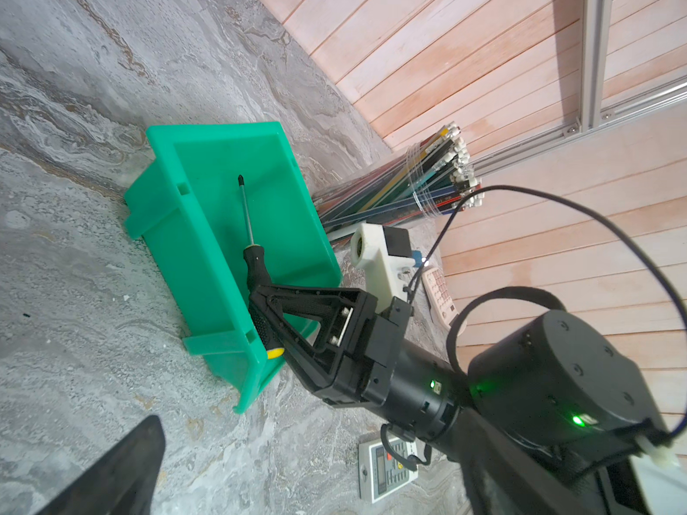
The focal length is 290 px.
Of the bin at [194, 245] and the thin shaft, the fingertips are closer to the bin.
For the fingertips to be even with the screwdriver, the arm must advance 132 mm.
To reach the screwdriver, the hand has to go left.
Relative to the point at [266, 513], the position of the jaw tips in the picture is higher.
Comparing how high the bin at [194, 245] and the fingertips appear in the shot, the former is higher.
